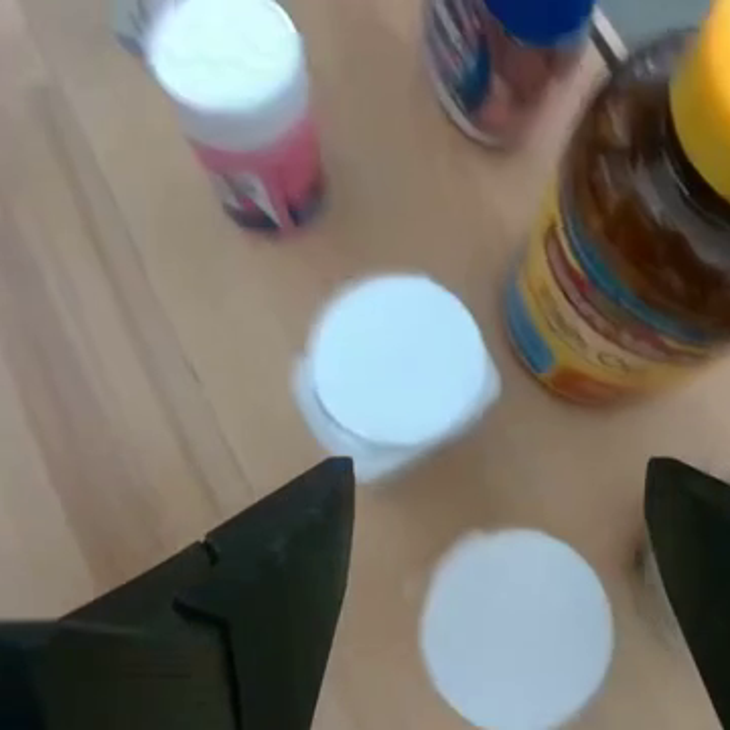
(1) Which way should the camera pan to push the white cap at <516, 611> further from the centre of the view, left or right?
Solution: Left
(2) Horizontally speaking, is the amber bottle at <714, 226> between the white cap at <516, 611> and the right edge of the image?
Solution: Yes
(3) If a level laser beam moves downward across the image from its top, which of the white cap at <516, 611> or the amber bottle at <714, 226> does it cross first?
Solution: The amber bottle
